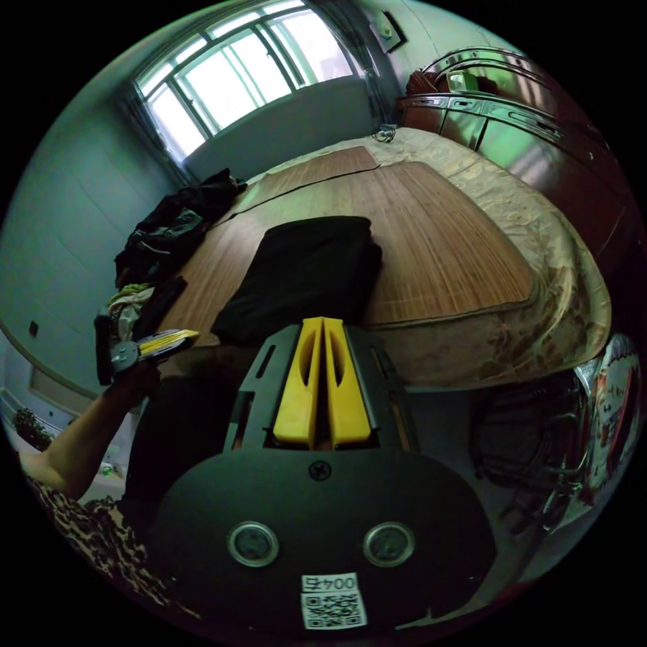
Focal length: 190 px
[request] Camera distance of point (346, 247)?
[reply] 30.2 centimeters
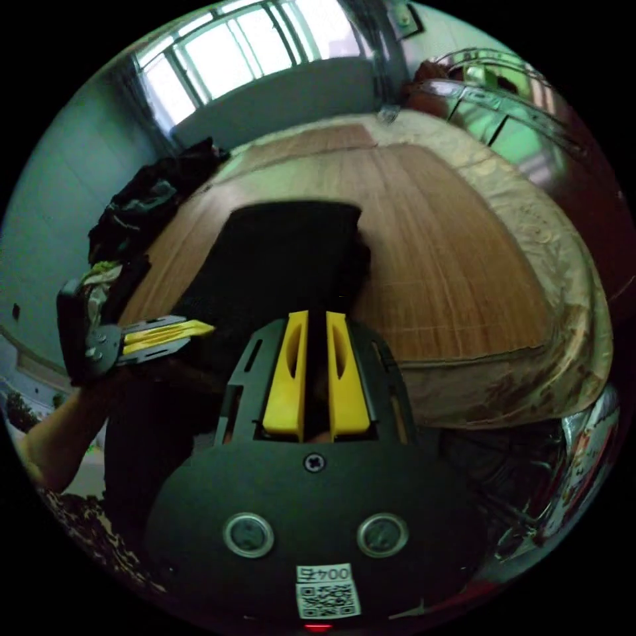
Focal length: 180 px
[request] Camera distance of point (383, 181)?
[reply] 33.6 centimeters
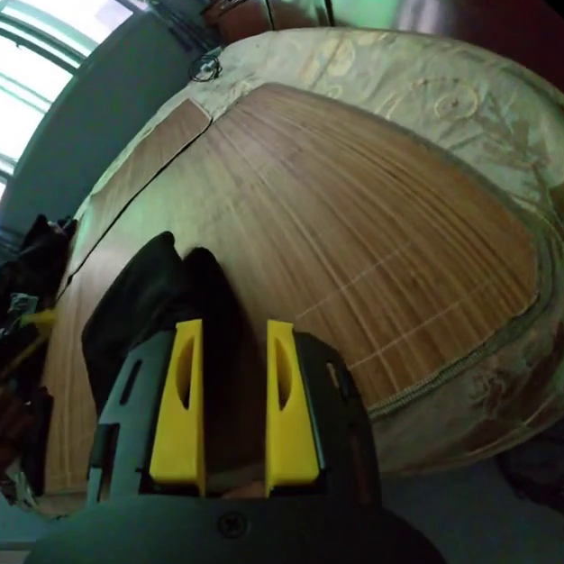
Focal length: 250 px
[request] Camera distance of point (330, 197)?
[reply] 28.0 centimeters
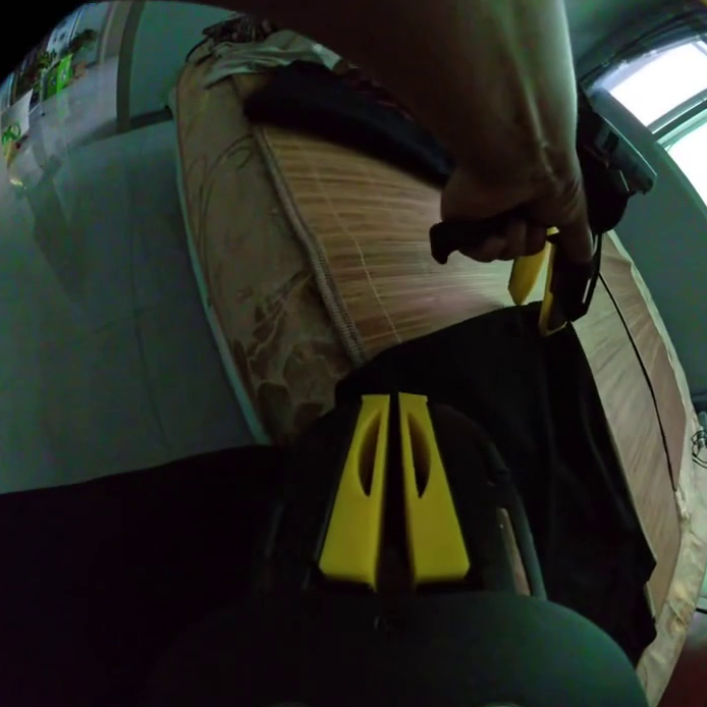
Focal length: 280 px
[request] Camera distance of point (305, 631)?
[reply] 3.6 centimeters
